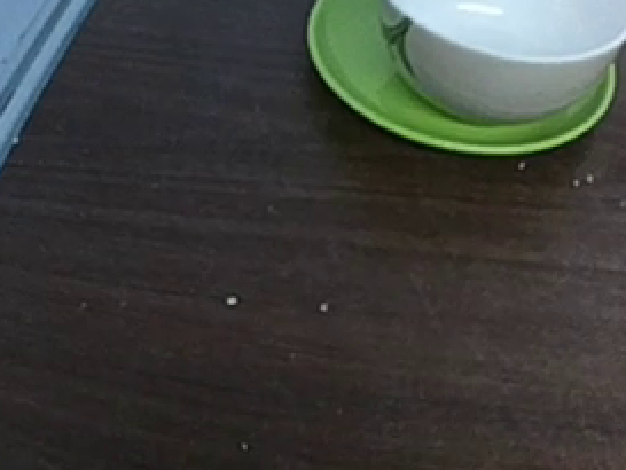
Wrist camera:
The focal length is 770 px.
Question: For this image, determine the depth of the point at x=540, y=168. Report lengths in inches.
Answer: 13.1

Question: Give me the range from the camera to the point at x=218, y=152. Report lengths in inches.
Answer: 13.1

Question: How far does the point at x=159, y=340 lie from the point of view of this shot, in inches?
Answer: 10.9

